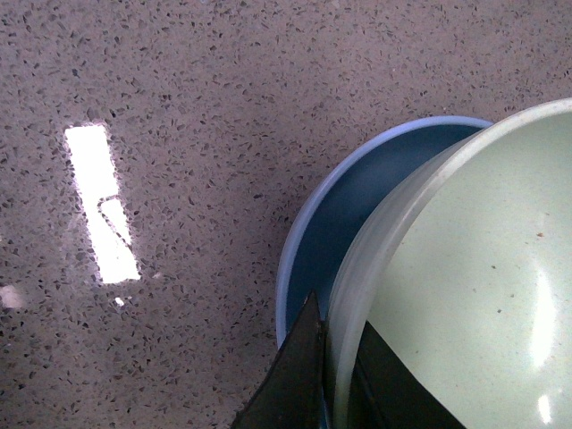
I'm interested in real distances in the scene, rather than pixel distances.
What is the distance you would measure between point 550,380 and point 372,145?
11.7cm

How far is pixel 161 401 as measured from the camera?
14.9 centimetres

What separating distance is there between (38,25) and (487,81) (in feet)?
0.68

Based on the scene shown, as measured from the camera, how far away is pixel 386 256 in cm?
7.2

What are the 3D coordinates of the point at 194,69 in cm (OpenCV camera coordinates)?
(-3.9, -6.4, 15.0)

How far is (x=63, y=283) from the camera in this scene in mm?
139

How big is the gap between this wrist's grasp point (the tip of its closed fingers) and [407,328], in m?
0.05

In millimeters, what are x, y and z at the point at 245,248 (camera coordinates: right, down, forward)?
(-18, 13, 157)

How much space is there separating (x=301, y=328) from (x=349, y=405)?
20 mm

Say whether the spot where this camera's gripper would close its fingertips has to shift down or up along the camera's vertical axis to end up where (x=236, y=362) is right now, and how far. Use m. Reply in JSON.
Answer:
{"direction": "down", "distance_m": 0.041}

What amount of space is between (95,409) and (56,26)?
0.15 meters

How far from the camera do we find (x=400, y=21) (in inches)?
6.79

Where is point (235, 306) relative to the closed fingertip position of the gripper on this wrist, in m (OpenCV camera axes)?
(-0.030, 0.016, 0.056)

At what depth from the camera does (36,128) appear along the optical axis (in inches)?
5.35

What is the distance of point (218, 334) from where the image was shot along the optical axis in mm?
155

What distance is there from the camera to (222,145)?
0.504ft

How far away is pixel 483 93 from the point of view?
0.19 meters

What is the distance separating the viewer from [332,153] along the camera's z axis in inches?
6.48

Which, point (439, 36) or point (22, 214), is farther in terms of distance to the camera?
point (439, 36)

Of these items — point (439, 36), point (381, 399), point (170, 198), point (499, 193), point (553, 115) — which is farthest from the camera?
point (439, 36)

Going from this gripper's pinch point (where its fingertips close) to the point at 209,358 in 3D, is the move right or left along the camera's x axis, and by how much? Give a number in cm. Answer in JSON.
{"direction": "left", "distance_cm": 4.1}

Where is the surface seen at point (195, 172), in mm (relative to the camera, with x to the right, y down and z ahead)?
(-39, -20, 151)

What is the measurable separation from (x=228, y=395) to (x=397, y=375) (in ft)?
0.36

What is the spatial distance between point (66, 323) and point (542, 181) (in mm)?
185

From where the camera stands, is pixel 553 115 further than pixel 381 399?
Yes

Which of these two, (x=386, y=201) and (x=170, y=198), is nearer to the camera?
(x=386, y=201)

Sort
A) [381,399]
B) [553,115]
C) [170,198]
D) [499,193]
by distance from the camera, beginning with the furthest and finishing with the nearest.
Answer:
[170,198]
[499,193]
[553,115]
[381,399]
